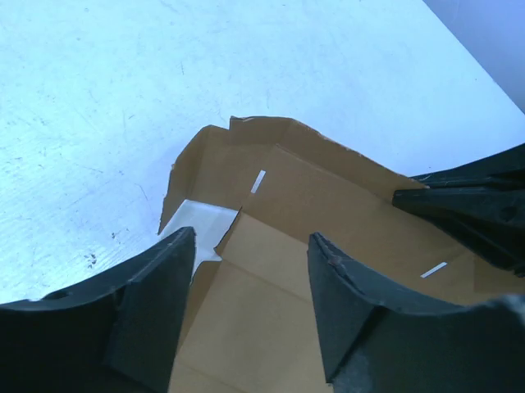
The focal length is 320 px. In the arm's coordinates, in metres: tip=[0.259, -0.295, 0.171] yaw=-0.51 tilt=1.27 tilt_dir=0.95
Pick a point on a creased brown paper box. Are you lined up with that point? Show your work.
Creased brown paper box: at (248, 339)
Spot straight below the gripper: (199, 277)
Gap right in the picture: about 0.048 m
Gap up in the picture: about -0.051 m
Picture right, in the arm's axes = (cos(yaw), sin(yaw)) = (cos(-0.51), sin(-0.51)) = (0.873, -0.488)
Picture up, in the arm's axes = (-sin(yaw), cos(yaw)) = (0.488, 0.873)
Move = gap right * picture right + gap up * picture up = 0.048 * (0.873, -0.488) + (-0.051) * (0.488, 0.873) = (0.017, -0.068) m
Goal = tip + move = (0.259, -0.295) + (0.017, -0.068) = (0.276, -0.363) m
Length of the move = sqrt(0.017^2 + (-0.068)^2) = 0.070 m
Lined up (within 0.02 m)? 0.070 >= 0.02, so no
